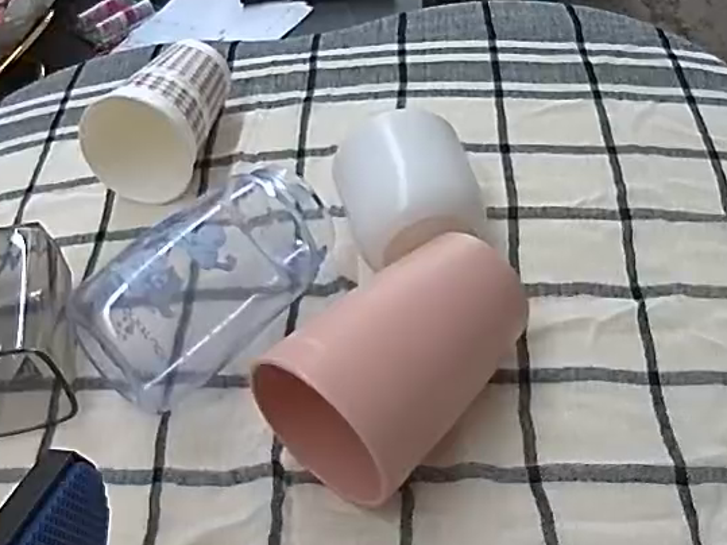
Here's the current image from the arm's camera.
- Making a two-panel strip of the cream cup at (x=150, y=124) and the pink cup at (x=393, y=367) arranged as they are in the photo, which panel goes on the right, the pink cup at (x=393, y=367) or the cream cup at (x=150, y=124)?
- the pink cup
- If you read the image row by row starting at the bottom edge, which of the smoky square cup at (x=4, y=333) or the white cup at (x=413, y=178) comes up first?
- the smoky square cup
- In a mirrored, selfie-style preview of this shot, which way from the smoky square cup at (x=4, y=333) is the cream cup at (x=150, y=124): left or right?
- left
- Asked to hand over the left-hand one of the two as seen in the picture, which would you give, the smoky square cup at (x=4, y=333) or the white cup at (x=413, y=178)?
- the smoky square cup
